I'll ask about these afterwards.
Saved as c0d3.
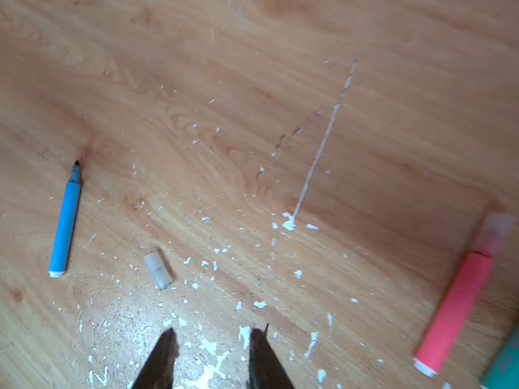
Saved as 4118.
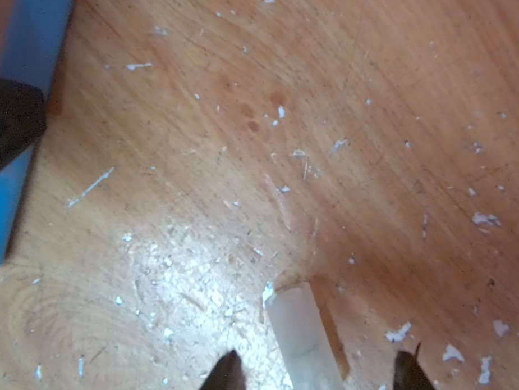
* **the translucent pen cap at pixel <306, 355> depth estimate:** 12.9 cm
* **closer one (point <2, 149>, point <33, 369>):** point <2, 149>
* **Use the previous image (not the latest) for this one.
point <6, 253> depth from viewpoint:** 25.0 cm
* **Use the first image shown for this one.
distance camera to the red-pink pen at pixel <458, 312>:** 23.1 cm
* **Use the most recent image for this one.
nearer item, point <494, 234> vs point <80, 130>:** point <494, 234>
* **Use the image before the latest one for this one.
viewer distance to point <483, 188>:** 26.2 cm
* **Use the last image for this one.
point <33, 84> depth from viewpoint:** 13.6 cm
